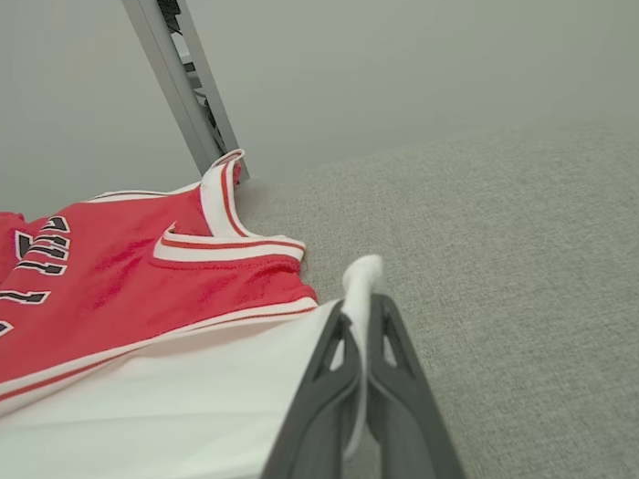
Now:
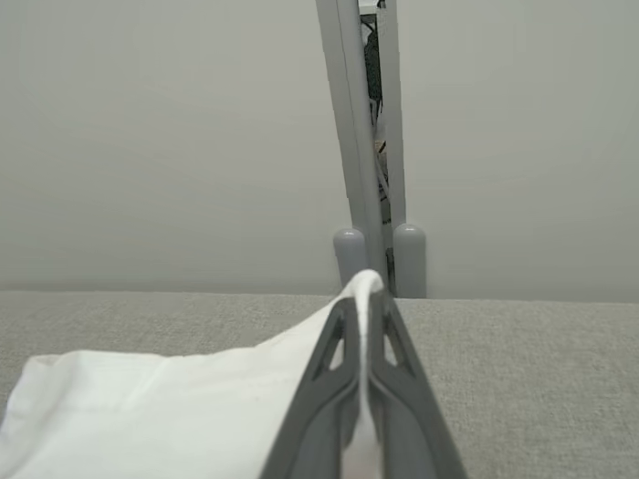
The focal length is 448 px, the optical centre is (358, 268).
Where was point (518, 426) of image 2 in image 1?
[237, 207]
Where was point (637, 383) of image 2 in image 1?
[306, 178]
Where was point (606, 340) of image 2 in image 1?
[299, 170]
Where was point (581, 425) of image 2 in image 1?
[270, 198]
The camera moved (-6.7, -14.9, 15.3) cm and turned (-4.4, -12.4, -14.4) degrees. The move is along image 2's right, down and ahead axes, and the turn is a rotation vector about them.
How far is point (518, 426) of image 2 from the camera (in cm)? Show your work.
In image 1: (237, 207)
Lens distortion: small
Without the rotation = (237, 207) rotated by (4.4, 12.4, 14.4) degrees = (358, 158)
Shift in y = 158 - 426 = -268 px
Pixels from centre = 158 - 268 = -110 px
Depth = (focal length * move down - pixels from centre * move ahead) / shift = (448 * (-14.9) - (-110) * 15.3) / (-268) = (-6675.2 - (-1683)) / (-268) = -4992.2 / (-268) = 18.6 cm
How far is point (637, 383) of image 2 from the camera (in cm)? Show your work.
In image 1: (306, 178)
Lens distortion: small
Without the rotation = (306, 178) rotated by (4.4, 12.4, 14.4) degrees = (431, 143)
Shift in y = 143 - 383 = -240 px
Pixels from centre = 143 - 268 = -125 px
Depth = (focal length * move down - pixels from centre * move ahead) / shift = (448 * (-14.9) - (-125) * 15.3) / (-240) = (-6675.2 - (-1912.5)) / (-240) = -4762.7 / (-240) = 19.8 cm
